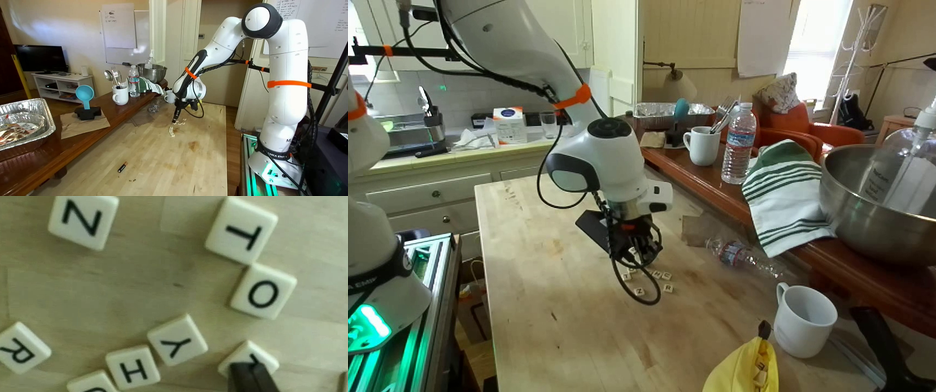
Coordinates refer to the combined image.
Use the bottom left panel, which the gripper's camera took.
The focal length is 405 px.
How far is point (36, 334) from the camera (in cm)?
16.2
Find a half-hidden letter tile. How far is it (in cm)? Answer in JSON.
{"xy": [248, 352], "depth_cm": 16.5}
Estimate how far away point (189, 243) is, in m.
0.14
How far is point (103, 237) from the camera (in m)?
0.13
